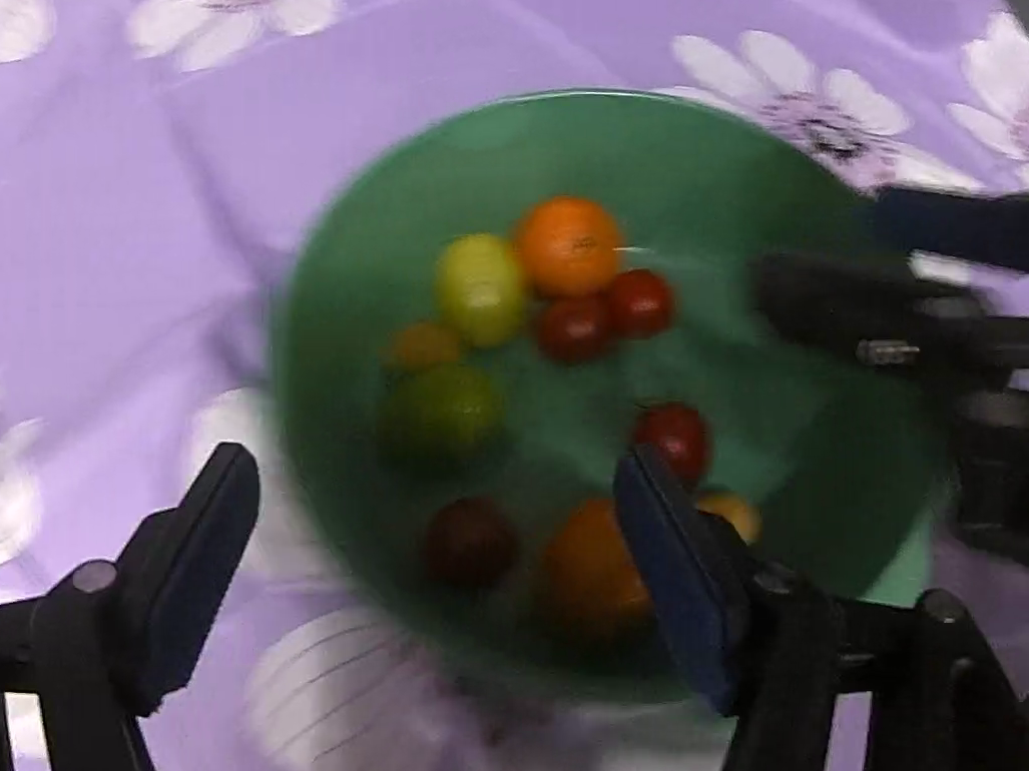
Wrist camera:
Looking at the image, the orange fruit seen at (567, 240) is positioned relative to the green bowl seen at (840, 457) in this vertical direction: up.
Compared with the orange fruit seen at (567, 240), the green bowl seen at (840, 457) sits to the right in the photo.
